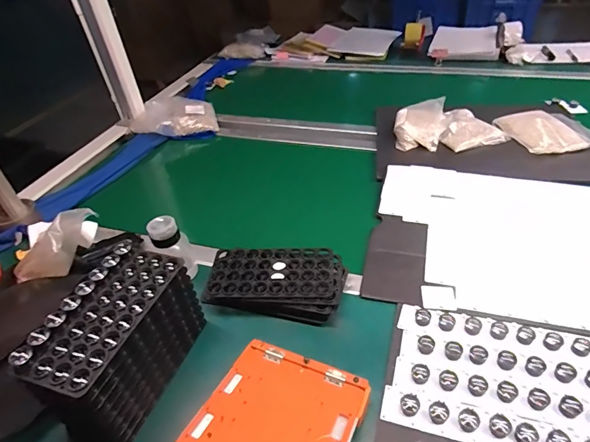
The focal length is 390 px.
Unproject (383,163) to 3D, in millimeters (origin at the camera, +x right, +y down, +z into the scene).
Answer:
(207, -133, 908)

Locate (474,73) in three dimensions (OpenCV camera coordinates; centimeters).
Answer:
(59.8, -49.1, 129.4)

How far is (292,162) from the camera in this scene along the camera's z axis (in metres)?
1.006

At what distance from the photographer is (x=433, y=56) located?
1301 millimetres

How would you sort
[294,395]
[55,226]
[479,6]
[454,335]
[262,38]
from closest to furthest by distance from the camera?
[294,395] < [454,335] < [55,226] < [262,38] < [479,6]

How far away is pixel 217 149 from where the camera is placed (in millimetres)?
1078

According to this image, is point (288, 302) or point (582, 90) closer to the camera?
point (288, 302)

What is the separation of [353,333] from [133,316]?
29.7 cm

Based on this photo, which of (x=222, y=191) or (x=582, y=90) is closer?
(x=222, y=191)

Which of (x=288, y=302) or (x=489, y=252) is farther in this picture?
(x=489, y=252)

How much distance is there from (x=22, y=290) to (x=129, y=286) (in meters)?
0.263

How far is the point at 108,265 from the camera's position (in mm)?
508

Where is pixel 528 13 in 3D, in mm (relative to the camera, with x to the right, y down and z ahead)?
(1250, -1109, 2062)

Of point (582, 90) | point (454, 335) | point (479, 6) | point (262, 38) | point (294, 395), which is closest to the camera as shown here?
point (294, 395)

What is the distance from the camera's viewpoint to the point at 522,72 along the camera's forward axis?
124.8 centimetres

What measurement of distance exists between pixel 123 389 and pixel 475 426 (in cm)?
40.2

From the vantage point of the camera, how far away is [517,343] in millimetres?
524

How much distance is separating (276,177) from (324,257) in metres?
0.431

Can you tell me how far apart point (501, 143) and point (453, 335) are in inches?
21.27

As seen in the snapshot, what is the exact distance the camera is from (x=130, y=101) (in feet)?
3.778

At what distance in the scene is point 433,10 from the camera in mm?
2252

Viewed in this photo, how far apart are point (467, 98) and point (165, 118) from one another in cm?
99.2

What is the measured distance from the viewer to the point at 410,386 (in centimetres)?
49.5
